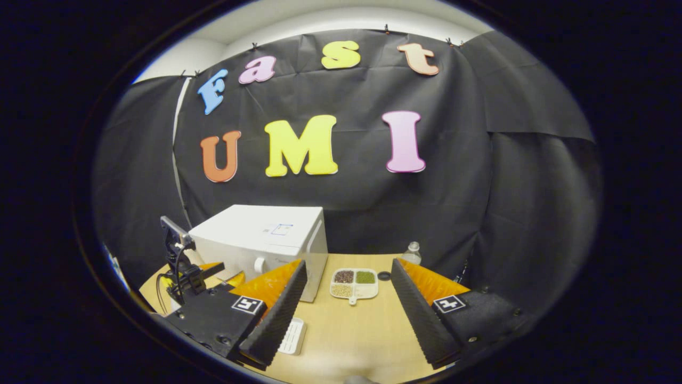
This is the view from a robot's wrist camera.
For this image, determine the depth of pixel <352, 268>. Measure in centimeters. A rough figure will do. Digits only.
61
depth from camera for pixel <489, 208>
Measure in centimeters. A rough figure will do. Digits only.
59
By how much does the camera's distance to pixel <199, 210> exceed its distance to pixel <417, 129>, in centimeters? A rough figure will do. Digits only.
23
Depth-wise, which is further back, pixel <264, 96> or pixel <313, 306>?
pixel <264, 96>
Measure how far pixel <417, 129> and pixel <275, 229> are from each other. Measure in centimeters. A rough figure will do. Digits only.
69
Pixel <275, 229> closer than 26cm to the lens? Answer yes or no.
no
